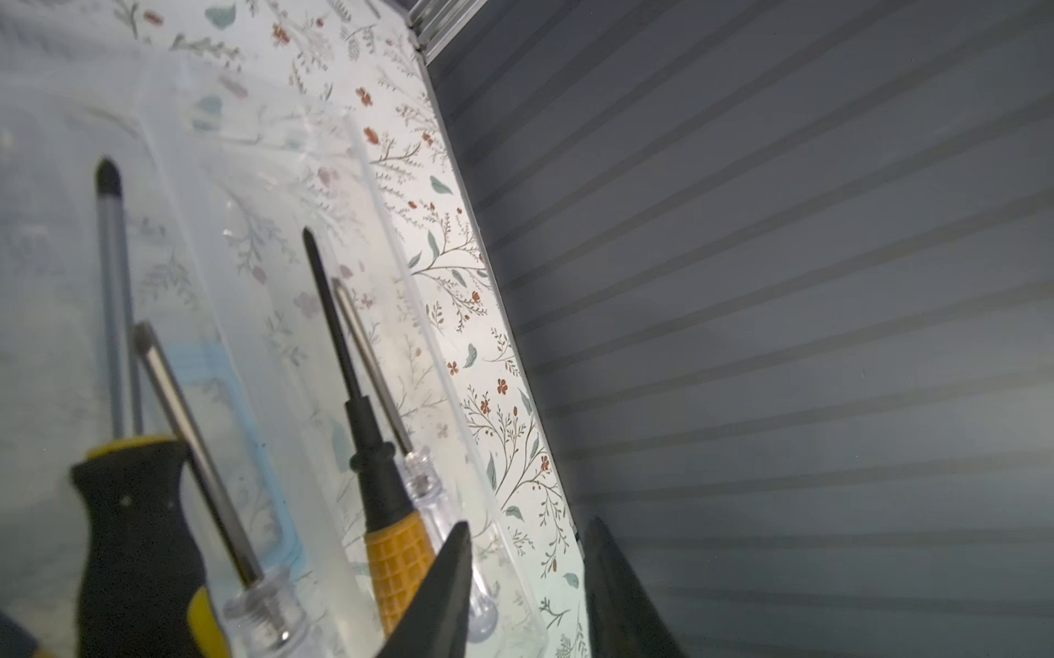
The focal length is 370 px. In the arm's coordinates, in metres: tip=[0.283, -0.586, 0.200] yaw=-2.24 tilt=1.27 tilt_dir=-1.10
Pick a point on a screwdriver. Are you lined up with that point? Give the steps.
Screwdriver: pixel (144, 606)
Where the gripper would land if lowered vertically: (394, 555)
Error right in the image ≈ -0.058 m
Error up in the image ≈ -0.010 m
Image right, in the arm's axes = (cos(yaw), sin(yaw)) = (cos(-2.24), sin(-2.24)) = (-0.620, -0.784)
Image up, in the arm's axes = (-sin(yaw), cos(yaw)) = (0.784, -0.620)
Move = error right * image right + error up * image up = -0.058 * (-0.620, -0.784) + (-0.010) * (0.784, -0.620) = (0.028, 0.052) m
New position = tip + move = (0.283, -0.586) + (0.028, 0.052) = (0.311, -0.534) m
Distance to move = sqrt(0.028^2 + 0.052^2) = 0.059 m
Lined up (within 0.02 m)? 0.059 >= 0.02, so no
